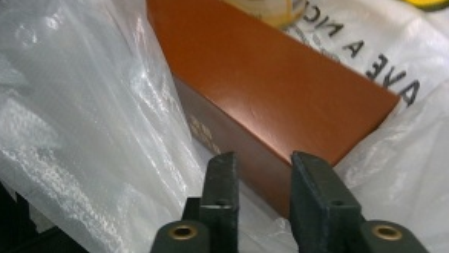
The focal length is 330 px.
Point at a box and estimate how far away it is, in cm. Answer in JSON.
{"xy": [275, 101], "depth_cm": 11.1}
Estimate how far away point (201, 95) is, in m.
0.120
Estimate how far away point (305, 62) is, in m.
0.121
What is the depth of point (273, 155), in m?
0.099
